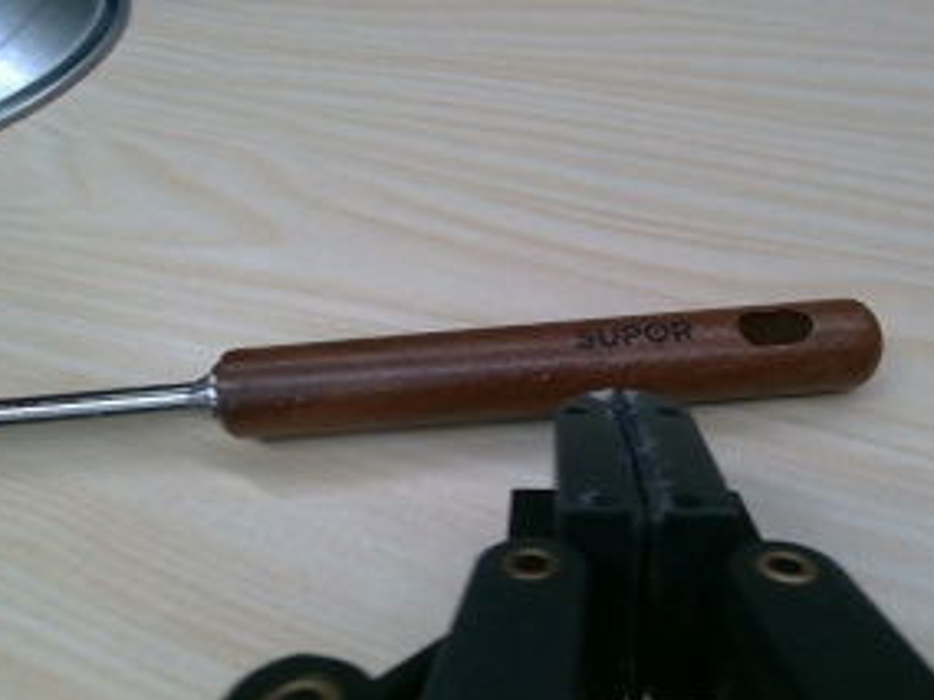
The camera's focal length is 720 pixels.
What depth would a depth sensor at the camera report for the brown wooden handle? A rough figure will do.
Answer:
131 mm
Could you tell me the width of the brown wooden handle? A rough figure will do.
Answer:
16 mm
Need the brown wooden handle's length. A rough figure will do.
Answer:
122 mm
